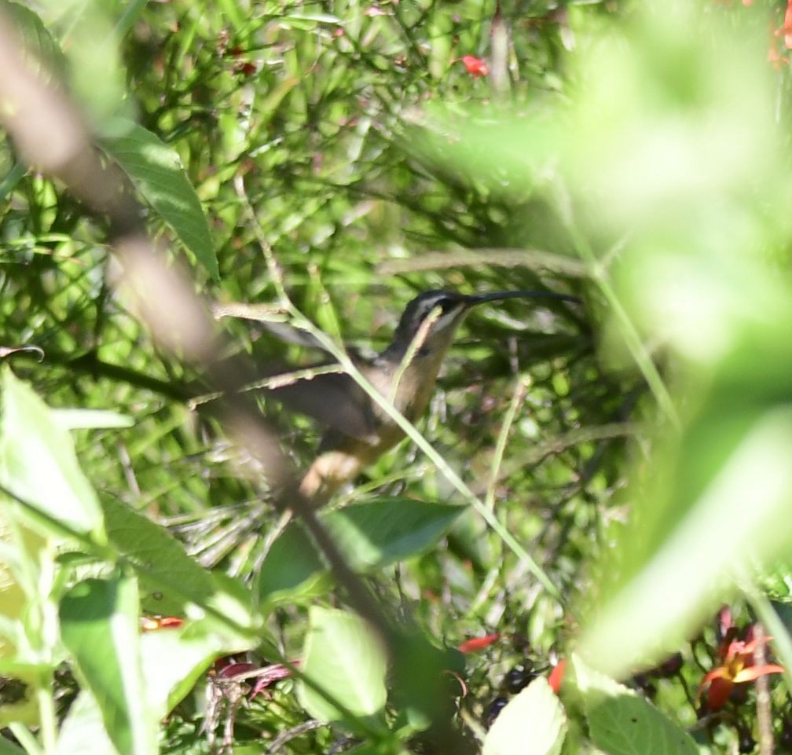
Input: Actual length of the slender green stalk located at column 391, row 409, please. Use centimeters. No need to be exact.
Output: 16 centimetres
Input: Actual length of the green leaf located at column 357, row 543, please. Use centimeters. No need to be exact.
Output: 6 centimetres
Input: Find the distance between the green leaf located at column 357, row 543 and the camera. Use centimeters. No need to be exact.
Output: 49 centimetres
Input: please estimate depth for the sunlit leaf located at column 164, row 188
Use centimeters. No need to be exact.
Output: 49 centimetres
